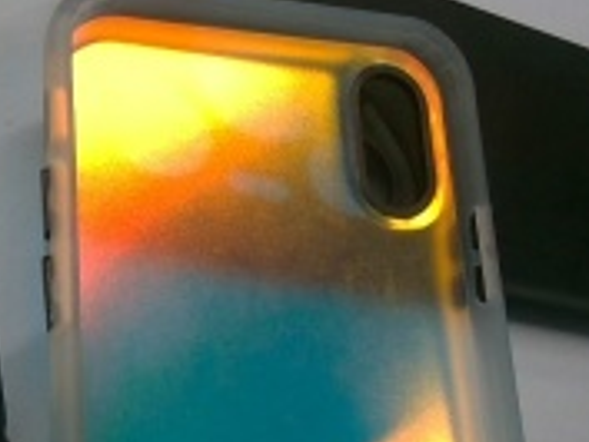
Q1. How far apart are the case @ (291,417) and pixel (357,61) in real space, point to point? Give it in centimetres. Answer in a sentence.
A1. I get 7.3 cm.

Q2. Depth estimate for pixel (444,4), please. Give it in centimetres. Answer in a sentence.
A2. Pixel (444,4) sits about 17.4 cm away.

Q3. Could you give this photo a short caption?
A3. Iridescent phone case up close

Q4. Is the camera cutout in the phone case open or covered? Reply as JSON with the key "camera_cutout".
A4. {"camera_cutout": "open"}

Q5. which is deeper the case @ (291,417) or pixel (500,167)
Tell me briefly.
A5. Looks like pixel (500,167).

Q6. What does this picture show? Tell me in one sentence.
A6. A close-up of a phone case with a frosted, translucent rim and a shiny back glowing yellow, orange and teal, lying on a pale surface with something dark behind it.

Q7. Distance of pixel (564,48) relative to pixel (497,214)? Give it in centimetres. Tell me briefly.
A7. Approximately 6.0 cm.

